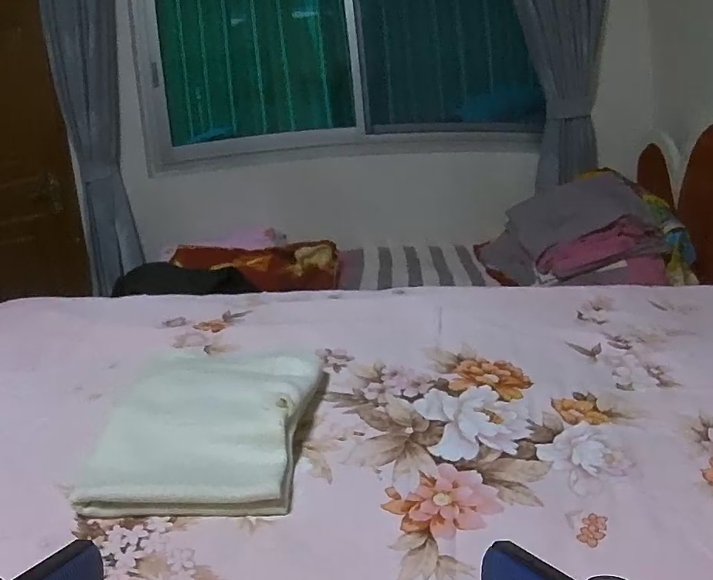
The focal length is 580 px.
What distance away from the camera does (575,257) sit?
1669mm

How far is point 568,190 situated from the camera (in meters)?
1.98

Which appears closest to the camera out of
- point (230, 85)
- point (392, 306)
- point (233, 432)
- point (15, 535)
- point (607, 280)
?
point (15, 535)

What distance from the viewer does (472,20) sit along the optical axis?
2.17 metres

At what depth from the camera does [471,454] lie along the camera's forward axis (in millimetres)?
498

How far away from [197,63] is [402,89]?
2.783 ft

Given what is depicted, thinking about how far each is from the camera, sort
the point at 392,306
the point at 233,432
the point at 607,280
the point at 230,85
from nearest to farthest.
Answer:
the point at 233,432, the point at 392,306, the point at 607,280, the point at 230,85

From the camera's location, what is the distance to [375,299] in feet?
2.93

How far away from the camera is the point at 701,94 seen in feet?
5.62

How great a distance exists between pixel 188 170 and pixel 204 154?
0.10 metres

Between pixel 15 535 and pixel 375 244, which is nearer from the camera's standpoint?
pixel 15 535

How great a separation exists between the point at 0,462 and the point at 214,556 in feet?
0.95

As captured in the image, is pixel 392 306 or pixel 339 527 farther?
pixel 392 306

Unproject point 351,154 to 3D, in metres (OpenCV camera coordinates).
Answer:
(-0.011, -0.553, 2.291)

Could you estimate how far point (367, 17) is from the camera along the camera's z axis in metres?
2.18

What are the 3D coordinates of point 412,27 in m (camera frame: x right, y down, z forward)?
(0.250, -1.091, 2.191)

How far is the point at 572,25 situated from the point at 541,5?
147mm

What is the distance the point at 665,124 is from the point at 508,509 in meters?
2.15

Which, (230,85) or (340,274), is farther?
(230,85)

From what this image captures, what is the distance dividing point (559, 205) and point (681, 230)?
44.7 cm

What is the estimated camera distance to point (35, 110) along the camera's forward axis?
2.16m

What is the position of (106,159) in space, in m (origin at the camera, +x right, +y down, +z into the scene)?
(-0.999, -0.574, 2.176)

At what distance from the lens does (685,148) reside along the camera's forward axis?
5.848 feet
